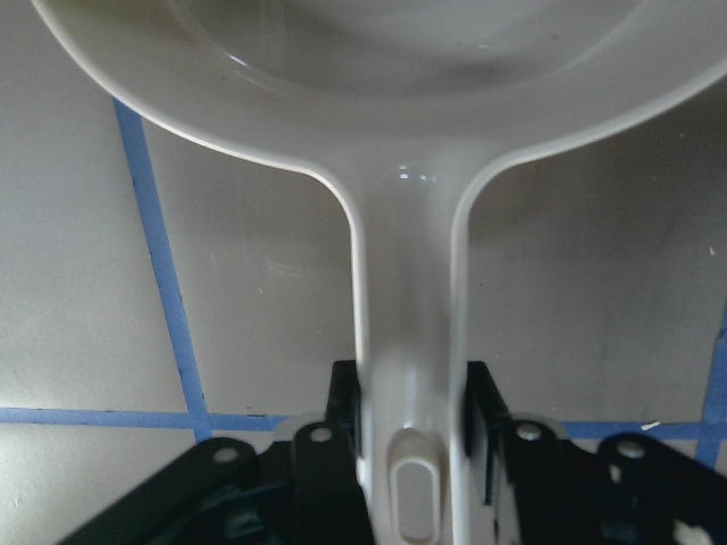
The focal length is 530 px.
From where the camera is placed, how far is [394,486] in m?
0.155

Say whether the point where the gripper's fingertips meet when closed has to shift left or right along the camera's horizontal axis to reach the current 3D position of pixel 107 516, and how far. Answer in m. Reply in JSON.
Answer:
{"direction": "left", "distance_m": 0.054}

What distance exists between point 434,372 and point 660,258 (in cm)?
11.5

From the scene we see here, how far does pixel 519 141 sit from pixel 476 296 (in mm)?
97

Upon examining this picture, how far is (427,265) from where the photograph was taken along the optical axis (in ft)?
0.509

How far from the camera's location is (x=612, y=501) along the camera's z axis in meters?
0.099

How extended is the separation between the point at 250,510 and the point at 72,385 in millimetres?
208

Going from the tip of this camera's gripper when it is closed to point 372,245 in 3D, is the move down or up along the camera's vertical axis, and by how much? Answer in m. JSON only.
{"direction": "up", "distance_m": 0.046}

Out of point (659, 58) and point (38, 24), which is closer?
point (659, 58)

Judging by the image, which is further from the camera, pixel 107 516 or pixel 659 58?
pixel 659 58

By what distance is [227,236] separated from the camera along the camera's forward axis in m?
0.225

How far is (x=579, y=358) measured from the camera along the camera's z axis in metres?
0.230

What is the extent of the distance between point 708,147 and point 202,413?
246 mm

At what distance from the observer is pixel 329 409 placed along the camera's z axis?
12.5 cm

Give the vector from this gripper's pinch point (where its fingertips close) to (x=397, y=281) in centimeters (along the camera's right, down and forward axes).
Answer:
(-0.4, -3.5, -0.2)

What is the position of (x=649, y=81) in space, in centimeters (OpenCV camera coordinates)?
(7.1, -4.9, 13.6)

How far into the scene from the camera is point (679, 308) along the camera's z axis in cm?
21.6

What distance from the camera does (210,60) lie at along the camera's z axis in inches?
7.03

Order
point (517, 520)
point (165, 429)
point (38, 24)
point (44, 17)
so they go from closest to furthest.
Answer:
point (517, 520) < point (44, 17) < point (38, 24) < point (165, 429)

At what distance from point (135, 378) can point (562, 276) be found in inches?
8.03

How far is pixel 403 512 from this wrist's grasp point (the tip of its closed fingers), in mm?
35

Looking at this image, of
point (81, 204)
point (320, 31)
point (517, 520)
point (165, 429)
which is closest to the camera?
point (517, 520)

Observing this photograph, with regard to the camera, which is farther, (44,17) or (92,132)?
(92,132)

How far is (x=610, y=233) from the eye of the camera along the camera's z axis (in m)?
0.207

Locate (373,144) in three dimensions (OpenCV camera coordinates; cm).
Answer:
(0.0, -3.8, 16.0)

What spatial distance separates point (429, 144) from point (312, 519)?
0.110 meters

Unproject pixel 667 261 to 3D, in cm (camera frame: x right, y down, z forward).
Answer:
(11.6, -0.3, 20.9)
